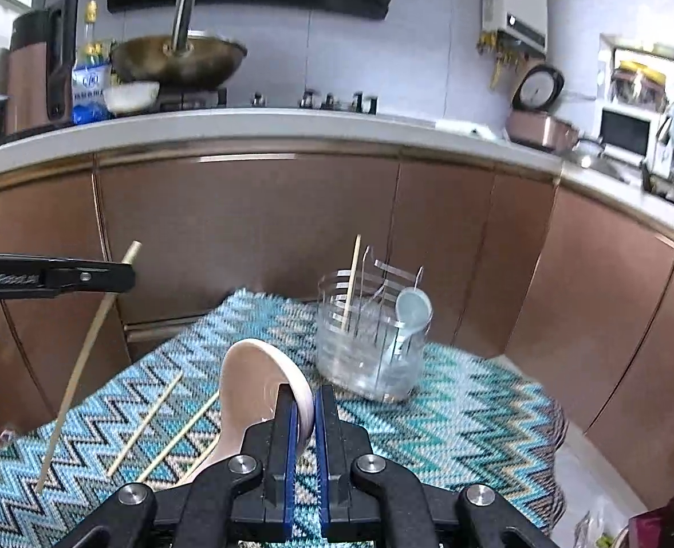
* **pale-blue spoon position in the image:** 409,318
* **camera range to the surface at 470,402:** 0.447m
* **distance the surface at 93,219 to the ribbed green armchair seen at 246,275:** no ribbed green armchair visible
